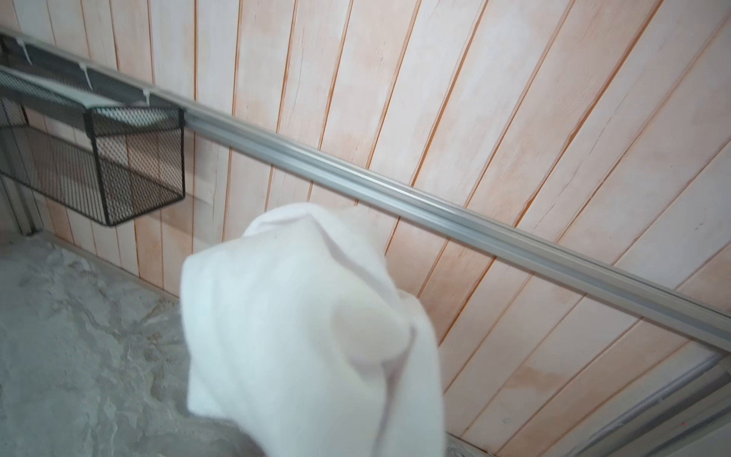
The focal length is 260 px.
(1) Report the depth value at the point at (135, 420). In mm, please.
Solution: I'd say 364 mm.
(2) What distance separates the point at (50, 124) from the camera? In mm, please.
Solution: The camera is 472 mm from the point at (50, 124).
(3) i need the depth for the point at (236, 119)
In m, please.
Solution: Depth: 0.345 m.
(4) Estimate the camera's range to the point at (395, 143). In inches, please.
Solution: 13.4 in, roughly.
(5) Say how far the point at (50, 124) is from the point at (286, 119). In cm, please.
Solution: Approximately 47.5 cm.
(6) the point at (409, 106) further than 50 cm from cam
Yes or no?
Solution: no
